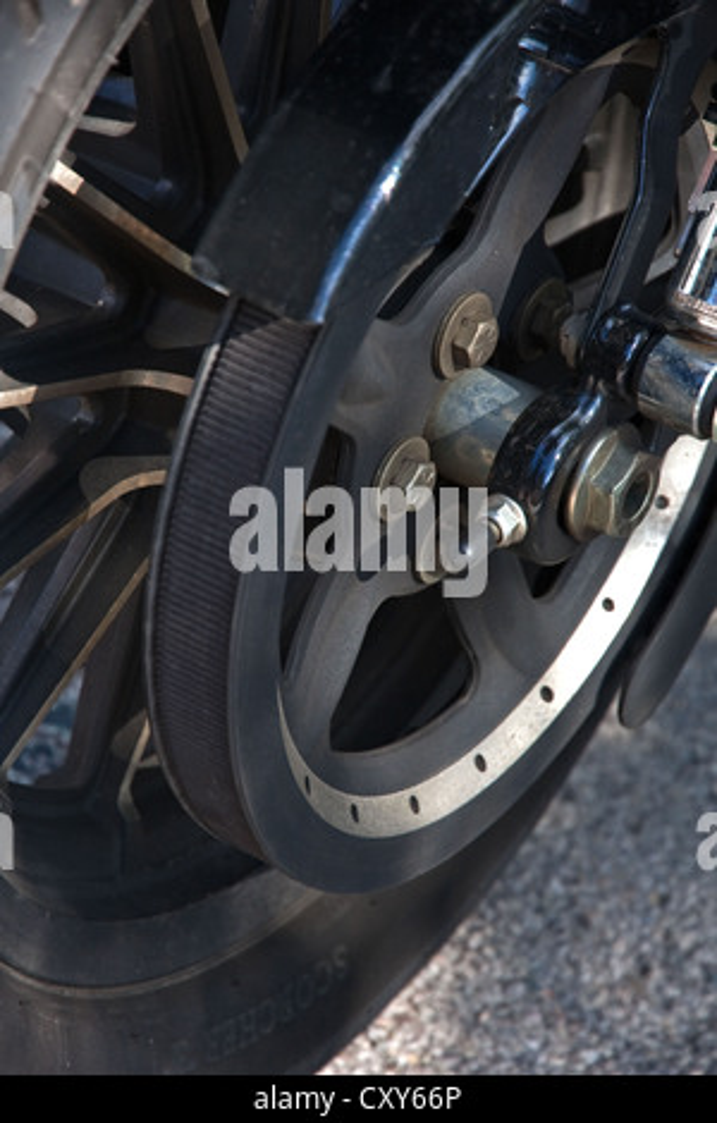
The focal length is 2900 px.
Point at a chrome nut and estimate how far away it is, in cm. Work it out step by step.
Position in the image: (613, 486)
Edge pixels: (584, 541), (636, 431)
Apparent size = sqrt((636 - 584)^2 + (541 - 431)^2) = 122 px
True size: about 4.0 cm
Depth = focal length * true size / apparent size = 2900 * 4.0 / 122 = 95.1 cm
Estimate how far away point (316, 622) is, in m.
0.939
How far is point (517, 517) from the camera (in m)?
0.943
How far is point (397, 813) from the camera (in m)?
1.001
